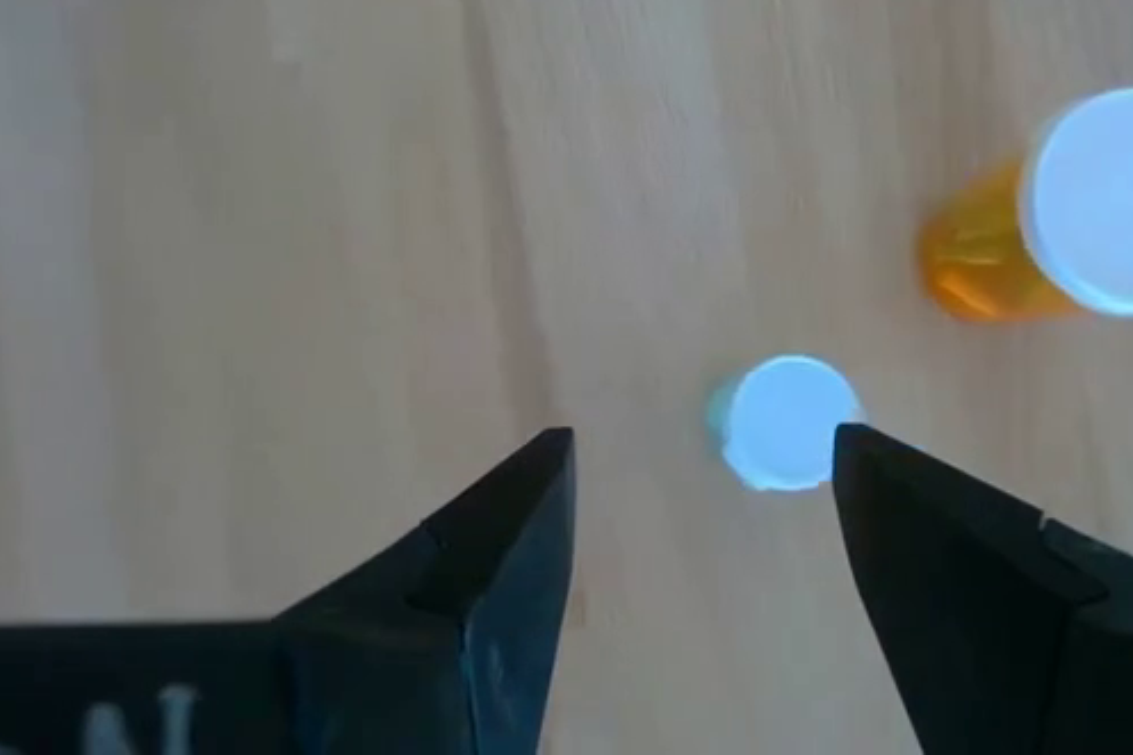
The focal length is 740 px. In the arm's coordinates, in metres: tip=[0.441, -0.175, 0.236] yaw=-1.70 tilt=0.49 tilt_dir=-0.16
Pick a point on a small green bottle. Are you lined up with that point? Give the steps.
Small green bottle: pixel (778, 423)
Where the gripper would land: (661, 453)
Error right in the picture ≈ 0.018 m
Error up in the picture ≈ 0.007 m
Picture right, in the arm's axes = (cos(yaw), sin(yaw)) = (cos(-1.70), sin(-1.70)) = (-0.129, -0.992)
Picture up, in the arm's axes = (-sin(yaw), cos(yaw)) = (0.992, -0.129)
Move = error right * picture right + error up * picture up = 0.018 * (-0.129, -0.992) + 0.007 * (0.992, -0.129) = (0.005, -0.019) m
Target = tip + move = (0.441, -0.175) + (0.005, -0.019) = (0.446, -0.194) m
Distance to move = sqrt(0.005^2 + (-0.019)^2) = 0.01965 m
Lined up (within 0.02 m)? 0.01965 < 0.02, so yes
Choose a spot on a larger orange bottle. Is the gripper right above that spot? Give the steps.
Larger orange bottle: pixel (1093, 217)
Where the gripper would land: (661, 453)
Error right in the picture ≈ 0.078 m
Error up in the picture ≈ 0.046 m
Picture right, in the arm's axes = (cos(yaw), sin(yaw)) = (cos(-1.70), sin(-1.70)) = (-0.129, -0.992)
Picture up, in the arm's axes = (-sin(yaw), cos(yaw)) = (0.992, -0.129)
Move = error right * picture right + error up * picture up = 0.078 * (-0.129, -0.992) + 0.046 * (0.992, -0.129) = (0.036, -0.083) m
Target = tip + move = (0.441, -0.175) + (0.036, -0.083) = (0.477, -0.258) m
Distance to move = sqrt(0.036^2 + (-0.083)^2) = 0.090 m
Lined up (within 0.02 m)? 0.090 >= 0.02, so no
